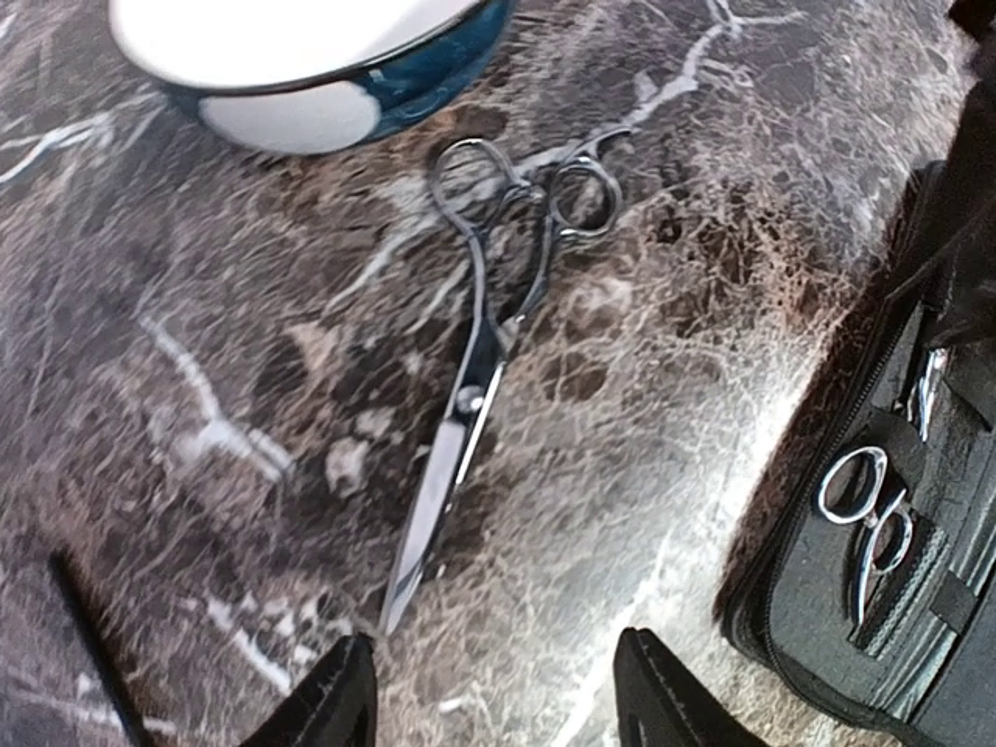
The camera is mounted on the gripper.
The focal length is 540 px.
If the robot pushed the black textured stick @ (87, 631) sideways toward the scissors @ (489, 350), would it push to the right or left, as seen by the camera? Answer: right
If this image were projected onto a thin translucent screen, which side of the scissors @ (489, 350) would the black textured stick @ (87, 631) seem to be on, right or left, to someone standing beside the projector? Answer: left
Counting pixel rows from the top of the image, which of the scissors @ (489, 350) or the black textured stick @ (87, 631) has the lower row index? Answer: the scissors
